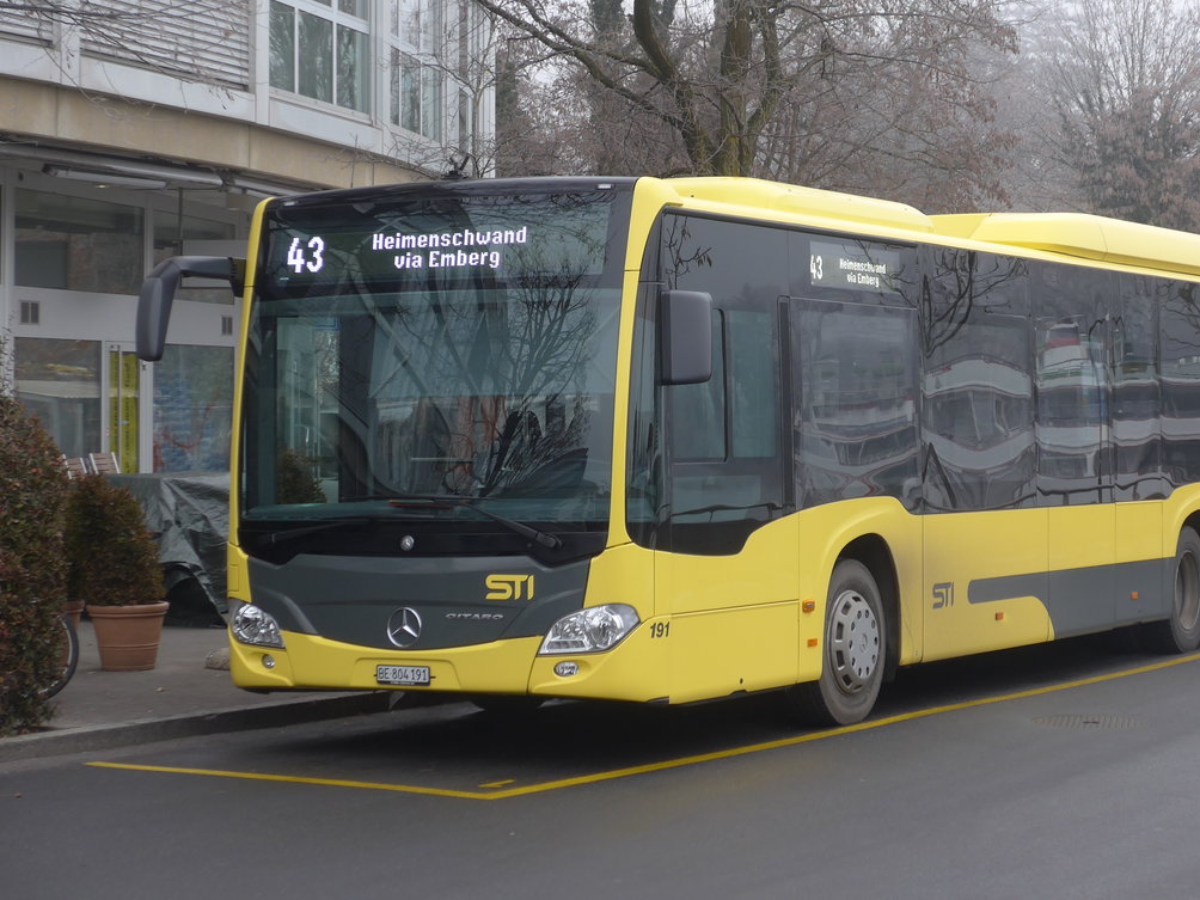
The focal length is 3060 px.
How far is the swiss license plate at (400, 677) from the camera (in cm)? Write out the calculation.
Edges: (375, 675), (431, 677)
True size ≈ 27.5 cm
Apparent size = √((431 - 375)² + (677 - 675)²) = 56 px
Depth = focal length · true size / apparent size = 3060 · 27.5 / 56 = 1502.7 cm
